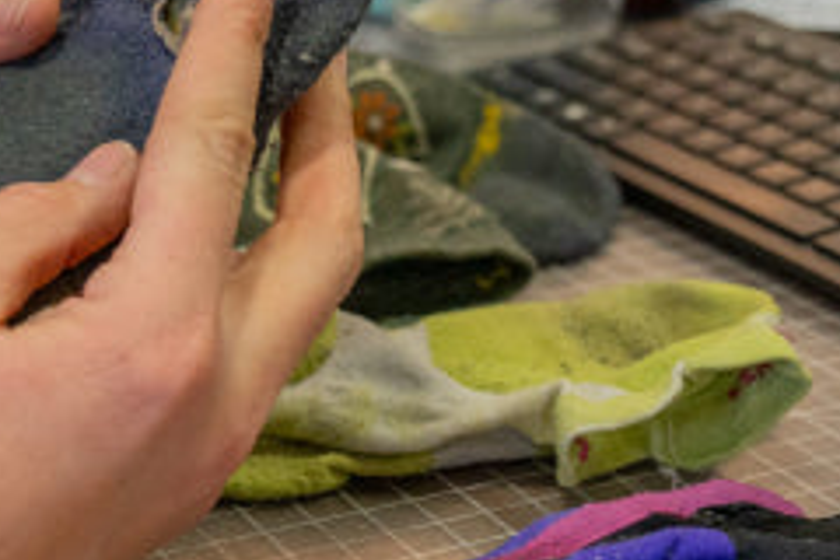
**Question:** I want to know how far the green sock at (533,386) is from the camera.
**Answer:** 87.9cm.

